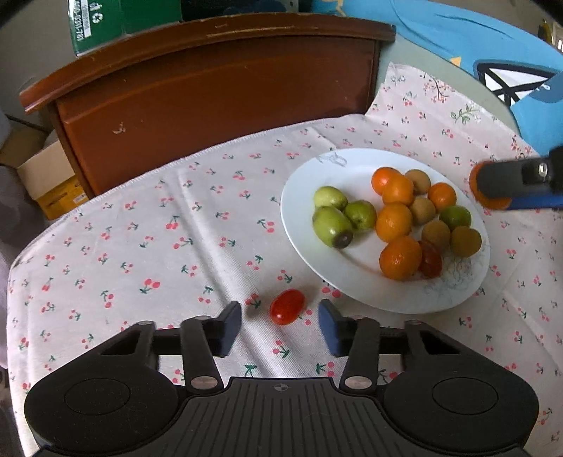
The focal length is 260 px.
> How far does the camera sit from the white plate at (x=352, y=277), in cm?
17.9 centimetres
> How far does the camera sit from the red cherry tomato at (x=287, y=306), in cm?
16.4 centimetres
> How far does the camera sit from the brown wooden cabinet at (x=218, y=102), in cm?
27.0 centimetres
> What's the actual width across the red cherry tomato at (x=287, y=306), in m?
0.019 metres
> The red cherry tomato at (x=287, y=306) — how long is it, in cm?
2.7 centimetres
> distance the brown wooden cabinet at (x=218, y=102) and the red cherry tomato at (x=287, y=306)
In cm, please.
24.3 centimetres
